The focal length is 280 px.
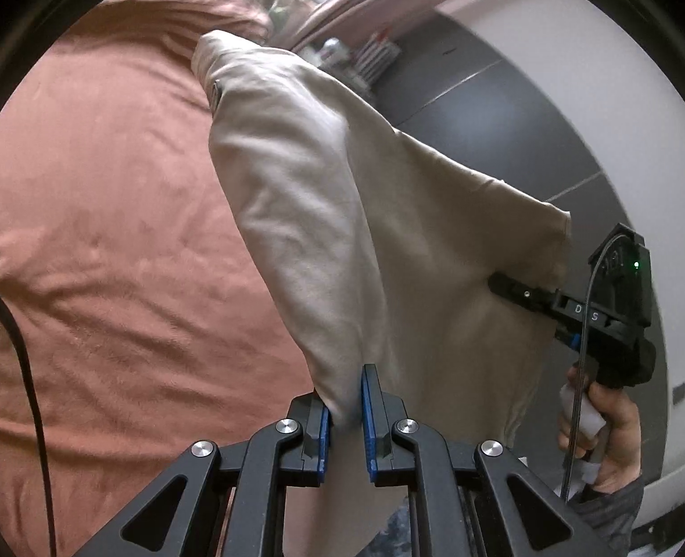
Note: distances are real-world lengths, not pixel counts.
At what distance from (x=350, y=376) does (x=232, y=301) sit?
17.6 centimetres

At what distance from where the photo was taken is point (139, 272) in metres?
0.183

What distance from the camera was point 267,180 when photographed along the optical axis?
0.098 meters

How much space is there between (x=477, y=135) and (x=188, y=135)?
43.51 inches

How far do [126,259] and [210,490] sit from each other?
0.210 metres

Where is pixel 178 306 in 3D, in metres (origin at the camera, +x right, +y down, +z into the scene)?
(-0.136, 0.021, 0.199)

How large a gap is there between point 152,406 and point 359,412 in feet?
0.523

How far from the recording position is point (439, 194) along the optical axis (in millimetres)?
178

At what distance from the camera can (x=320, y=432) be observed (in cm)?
7.6

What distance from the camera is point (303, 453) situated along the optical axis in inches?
2.64

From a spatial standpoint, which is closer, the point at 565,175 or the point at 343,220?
the point at 343,220

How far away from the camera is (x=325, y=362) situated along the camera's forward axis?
0.094 meters

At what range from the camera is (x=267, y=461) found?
0.057 meters

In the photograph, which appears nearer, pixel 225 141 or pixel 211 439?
pixel 225 141

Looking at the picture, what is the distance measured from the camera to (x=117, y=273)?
16.8 cm

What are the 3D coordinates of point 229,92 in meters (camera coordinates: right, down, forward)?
(-0.053, -0.089, 0.099)

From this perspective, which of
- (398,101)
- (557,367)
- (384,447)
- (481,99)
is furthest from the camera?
(398,101)

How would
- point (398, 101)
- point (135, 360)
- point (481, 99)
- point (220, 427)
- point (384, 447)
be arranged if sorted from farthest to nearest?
point (398, 101)
point (481, 99)
point (220, 427)
point (135, 360)
point (384, 447)

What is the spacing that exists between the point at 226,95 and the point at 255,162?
4.5cm

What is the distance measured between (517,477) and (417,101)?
1.428 m

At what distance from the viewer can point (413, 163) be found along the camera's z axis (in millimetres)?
172

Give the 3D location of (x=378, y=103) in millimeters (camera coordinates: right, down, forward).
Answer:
(183, -921, 1220)

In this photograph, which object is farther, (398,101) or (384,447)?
(398,101)
